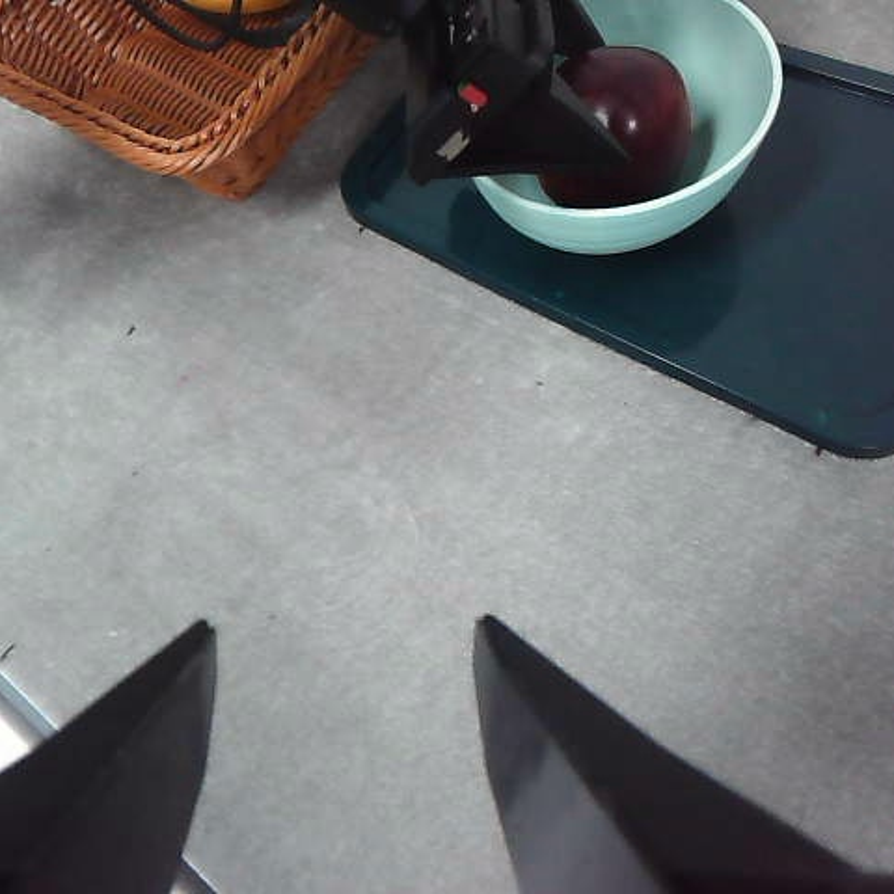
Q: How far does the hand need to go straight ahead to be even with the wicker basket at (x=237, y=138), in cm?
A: Roughly 27.9 centimeters
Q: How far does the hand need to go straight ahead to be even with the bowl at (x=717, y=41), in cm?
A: Roughly 25.8 centimeters
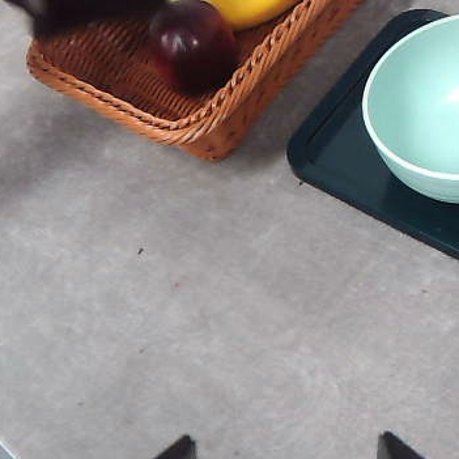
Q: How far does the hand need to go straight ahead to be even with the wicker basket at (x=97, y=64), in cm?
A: Roughly 41.0 centimeters
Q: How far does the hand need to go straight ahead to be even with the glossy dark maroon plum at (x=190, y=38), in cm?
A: Roughly 34.6 centimeters
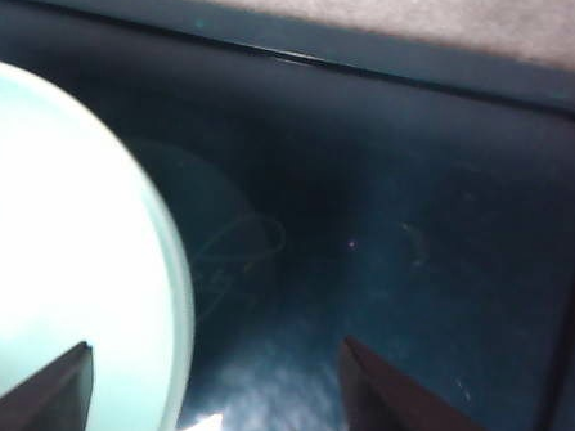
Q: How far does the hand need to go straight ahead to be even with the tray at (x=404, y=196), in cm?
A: Roughly 4.5 centimeters
